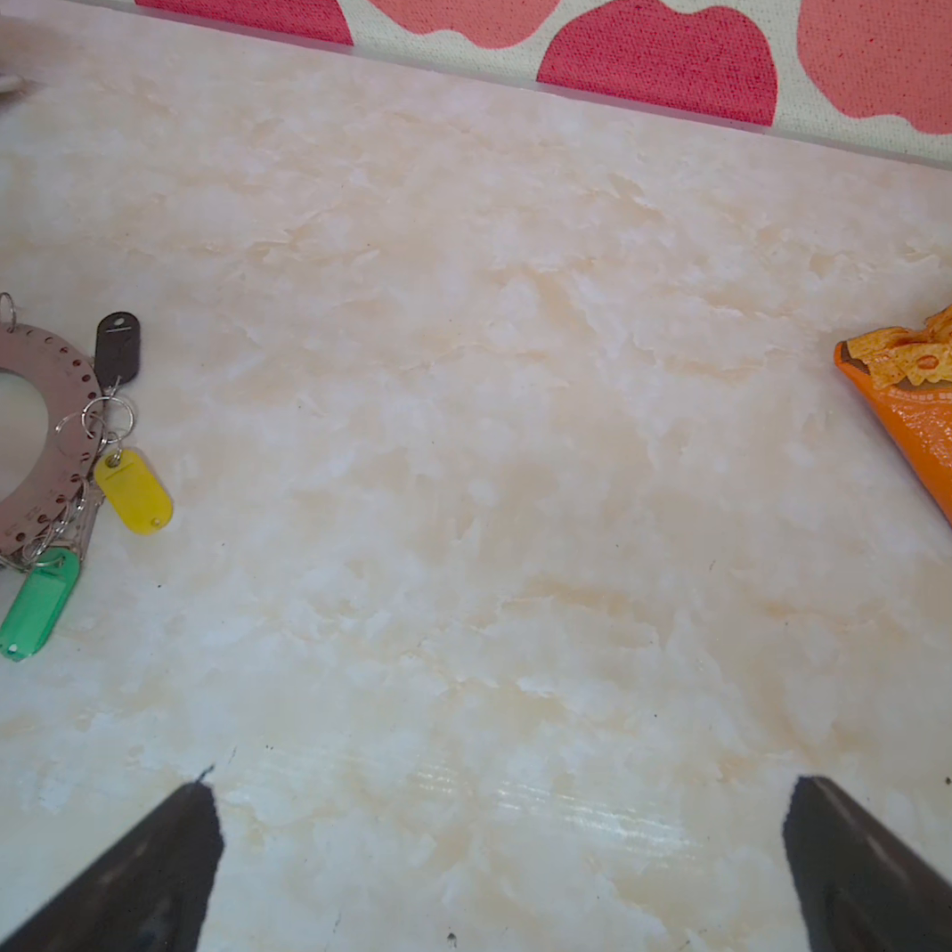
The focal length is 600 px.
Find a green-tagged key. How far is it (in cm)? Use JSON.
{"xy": [51, 579], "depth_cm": 28.1}
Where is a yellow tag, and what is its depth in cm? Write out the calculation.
Location: (134, 490)
Edge pixels: (110, 456), (158, 529)
Size in the image = √((158 - 110)² + (529 - 456)²) = 87 px
Real size ≈ 4.7 cm
Depth = focal length × real size / size in the image = 600 × 4.7 / 87 = 32.4 cm
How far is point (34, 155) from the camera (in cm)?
39.6
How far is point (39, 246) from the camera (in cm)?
36.6
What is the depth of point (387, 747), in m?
0.263
